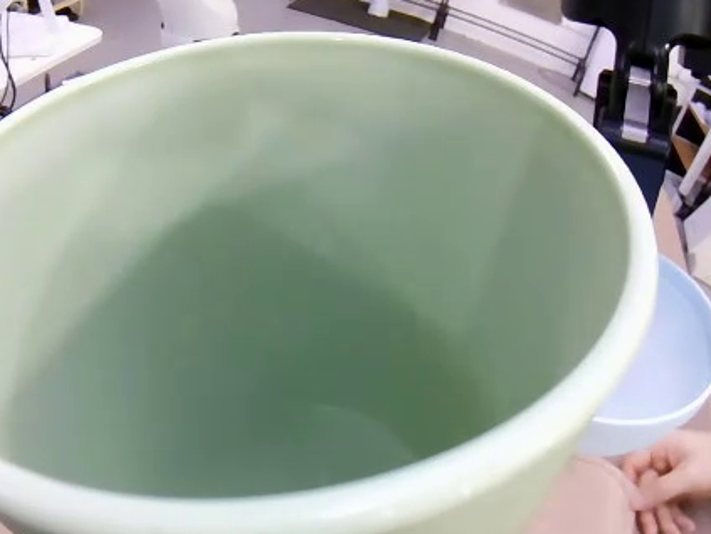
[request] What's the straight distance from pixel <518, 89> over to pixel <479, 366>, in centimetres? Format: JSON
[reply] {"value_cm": 5.2}
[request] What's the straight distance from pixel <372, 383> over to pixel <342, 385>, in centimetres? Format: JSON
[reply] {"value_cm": 0.7}
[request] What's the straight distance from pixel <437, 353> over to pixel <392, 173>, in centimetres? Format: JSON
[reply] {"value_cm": 3.7}
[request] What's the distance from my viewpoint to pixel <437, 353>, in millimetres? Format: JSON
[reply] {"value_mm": 123}
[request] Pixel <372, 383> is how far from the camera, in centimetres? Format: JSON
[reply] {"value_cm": 13.6}
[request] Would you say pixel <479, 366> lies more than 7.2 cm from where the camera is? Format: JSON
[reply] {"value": true}
